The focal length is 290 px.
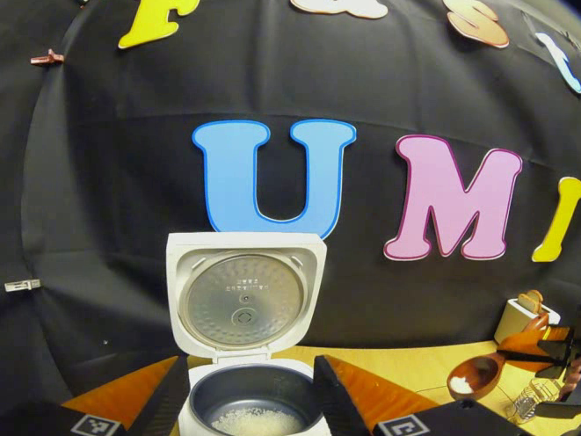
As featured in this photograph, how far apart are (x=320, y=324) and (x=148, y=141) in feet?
2.213

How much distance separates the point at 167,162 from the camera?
582 millimetres

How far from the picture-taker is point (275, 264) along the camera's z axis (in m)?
0.411

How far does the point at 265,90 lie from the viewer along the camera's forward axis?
0.541 meters

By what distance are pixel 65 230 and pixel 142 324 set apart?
0.396m

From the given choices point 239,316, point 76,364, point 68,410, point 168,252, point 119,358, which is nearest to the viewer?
point 68,410

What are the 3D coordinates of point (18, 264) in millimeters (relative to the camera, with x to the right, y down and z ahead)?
(-652, 118, 431)

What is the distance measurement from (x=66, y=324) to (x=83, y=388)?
0.257 m

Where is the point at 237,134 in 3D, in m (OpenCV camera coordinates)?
(-0.106, -0.201, 0.557)

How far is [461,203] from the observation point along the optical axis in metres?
0.557

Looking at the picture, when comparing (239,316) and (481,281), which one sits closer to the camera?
(239,316)

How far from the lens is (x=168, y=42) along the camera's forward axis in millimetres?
526

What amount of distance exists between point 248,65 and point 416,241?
1.888 ft

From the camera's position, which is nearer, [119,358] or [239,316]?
[239,316]

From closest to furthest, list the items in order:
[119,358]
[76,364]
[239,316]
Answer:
[239,316] < [76,364] < [119,358]

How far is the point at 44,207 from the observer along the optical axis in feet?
1.685

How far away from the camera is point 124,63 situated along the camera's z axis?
1.747 ft

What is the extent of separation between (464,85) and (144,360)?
1.261 m

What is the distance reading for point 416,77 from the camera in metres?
0.506

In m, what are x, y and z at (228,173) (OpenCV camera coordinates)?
(-0.128, -0.108, 0.578)

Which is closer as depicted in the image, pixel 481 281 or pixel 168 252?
pixel 168 252

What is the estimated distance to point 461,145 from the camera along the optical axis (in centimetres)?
52.6

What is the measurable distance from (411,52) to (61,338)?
121.2 cm
